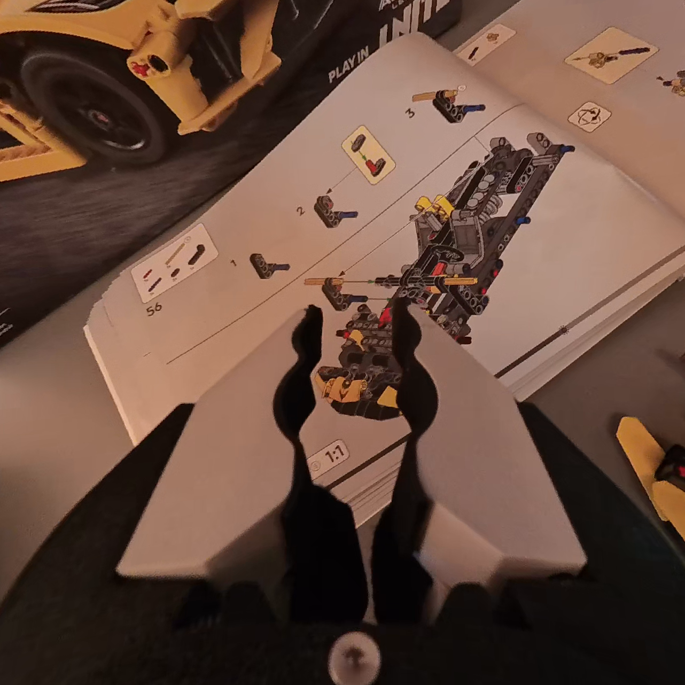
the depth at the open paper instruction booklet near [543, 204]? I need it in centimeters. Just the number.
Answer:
20.0
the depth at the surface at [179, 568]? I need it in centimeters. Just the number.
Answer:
6.3
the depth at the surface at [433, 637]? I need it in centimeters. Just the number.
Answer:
5.0
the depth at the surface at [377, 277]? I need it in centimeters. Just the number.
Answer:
22.1
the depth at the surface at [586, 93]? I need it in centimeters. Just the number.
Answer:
23.4
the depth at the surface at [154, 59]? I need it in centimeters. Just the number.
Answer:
21.4
